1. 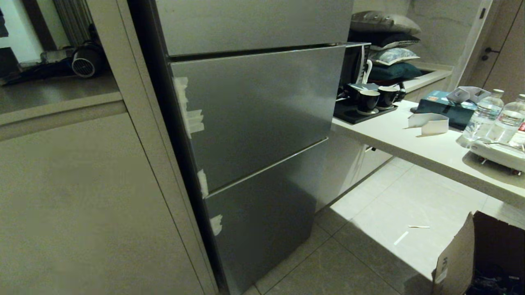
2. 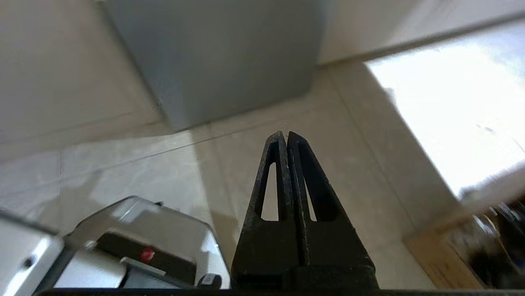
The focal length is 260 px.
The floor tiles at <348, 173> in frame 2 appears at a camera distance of 976mm.
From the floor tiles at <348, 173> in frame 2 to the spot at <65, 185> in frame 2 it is 1054mm.
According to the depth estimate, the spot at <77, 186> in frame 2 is 974mm from the camera.
